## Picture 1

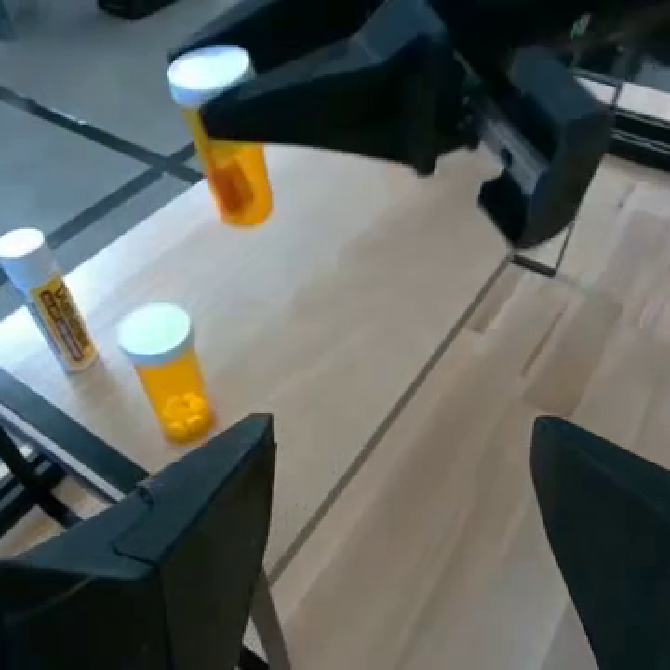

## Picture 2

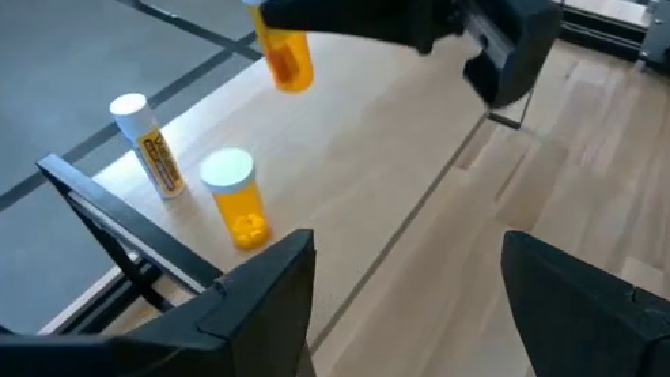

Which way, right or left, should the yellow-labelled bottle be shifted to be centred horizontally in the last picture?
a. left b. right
b
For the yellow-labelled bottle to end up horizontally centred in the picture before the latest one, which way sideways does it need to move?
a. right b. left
a
